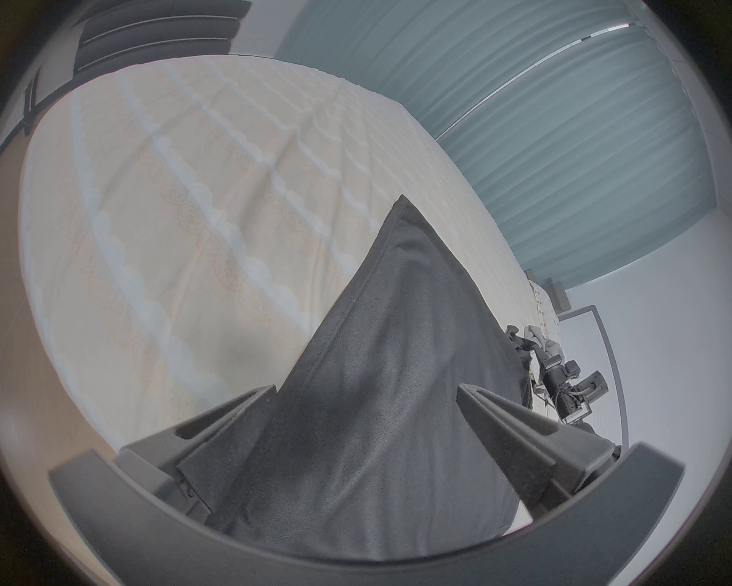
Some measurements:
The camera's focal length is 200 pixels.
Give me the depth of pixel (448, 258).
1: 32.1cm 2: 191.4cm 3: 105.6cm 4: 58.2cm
1
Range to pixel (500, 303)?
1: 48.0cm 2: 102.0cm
1
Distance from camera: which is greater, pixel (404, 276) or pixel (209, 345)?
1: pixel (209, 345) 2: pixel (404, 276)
2
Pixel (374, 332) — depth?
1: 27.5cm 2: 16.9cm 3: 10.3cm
2
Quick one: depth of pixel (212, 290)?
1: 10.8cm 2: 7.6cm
1
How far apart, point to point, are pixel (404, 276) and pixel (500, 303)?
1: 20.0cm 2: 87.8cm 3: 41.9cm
3
